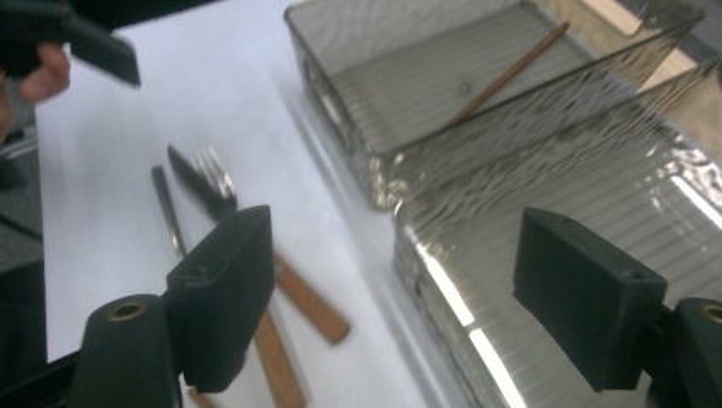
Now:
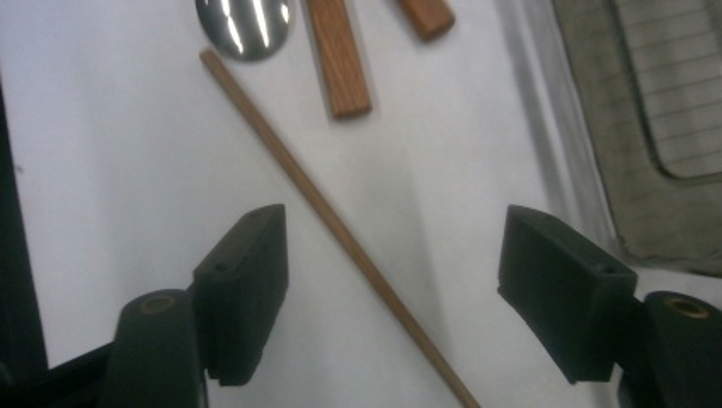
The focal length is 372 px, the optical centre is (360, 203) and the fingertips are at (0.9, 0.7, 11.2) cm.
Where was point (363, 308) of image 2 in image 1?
out of view
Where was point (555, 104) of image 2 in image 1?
[432, 364]
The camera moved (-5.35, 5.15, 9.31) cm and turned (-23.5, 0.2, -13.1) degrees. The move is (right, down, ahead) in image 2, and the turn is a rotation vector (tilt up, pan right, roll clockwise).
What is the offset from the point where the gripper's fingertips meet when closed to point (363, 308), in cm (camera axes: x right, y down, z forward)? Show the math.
Match in image 1: out of view, so can't triangulate
Depth by eye ~ 15.2 cm
Right of the camera = (x - centre x) * depth / focal length = (363 - 360) * 15.2 / 372 = 0.1 cm
Down from the camera = (y - centre y) * depth / focal length = (308 - 203) * 15.2 / 372 = 4.3 cm
From the fingertips = (right, down, depth) - fingertips = (0.1, 4.3, 15.2) - (0.9, 0.7, 11.2) = (-0.8, 3.6, 4.0) cm
Between the fingers? no
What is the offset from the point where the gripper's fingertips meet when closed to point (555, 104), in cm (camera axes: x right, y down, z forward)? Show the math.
Match in image 1: (432, 364)
Lens distortion: small
Corrected for the turn = (432, 364) rotated by (23.5, -0.2, 13.1) degrees = (406, 214)
Parallax in x = 406 - 555 = -149 px
Pixels from centre = 406 - 360 = 46 px
Depth = (focal length * move right - pixels from centre * move ahead) / parallax = (372 * (-5.35) - 46 * 9.31) / (-149) = (-1990.2 - 428.26) / (-149) = -2418.46 / (-149) = 16.2 cm
Right of the camera = (x - centre x) * depth / focal length = (555 - 360) * 16.2 / 372 = 8.5 cm
Down from the camera = (y - centre y) * depth / focal length = (104 - 203) * 16.2 / 372 = -4.3 cm
From the fingertips = (right, down, depth) - fingertips = (8.5, -4.3, 16.2) - (0.9, 0.7, 11.2) = (7.6, -5.0, 5.0) cm
Between the fingers? no
